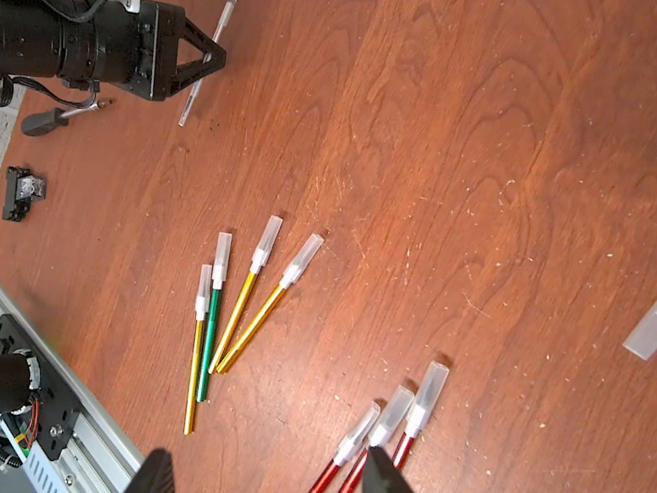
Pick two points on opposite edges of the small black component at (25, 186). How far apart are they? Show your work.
Actual span ~ 6.6 cm
Edges: (21, 219), (28, 169)
Span in pixels = sqrt((28 - 21)**2 + (219 - 169)**2) = 50 px
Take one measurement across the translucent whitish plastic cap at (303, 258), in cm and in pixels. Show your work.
Actual span ~ 4.9 cm
Edges: (282, 288), (320, 236)
Span in pixels = sqrt((320 - 282)**2 + (288 - 236)**2) = 64 px
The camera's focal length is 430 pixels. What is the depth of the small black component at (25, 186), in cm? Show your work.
Depth = focal length * actual span / span in pixels = 430 * 6.6 / 50 = 56.8 cm
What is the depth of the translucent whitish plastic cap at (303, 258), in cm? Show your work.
Depth = focal length * actual span / span in pixels = 430 * 4.9 / 64 = 32.9 cm
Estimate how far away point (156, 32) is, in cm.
33.3
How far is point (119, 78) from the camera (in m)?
0.347
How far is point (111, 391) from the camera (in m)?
0.453
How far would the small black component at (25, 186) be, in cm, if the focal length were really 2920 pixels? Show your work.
Depth = focal length * actual span / span in pixels = 2920 * 6.6 / 50 = 385.4 cm
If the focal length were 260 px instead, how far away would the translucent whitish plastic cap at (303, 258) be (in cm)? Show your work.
Depth = focal length * actual span / span in pixels = 260 * 4.9 / 64 = 19.9 cm
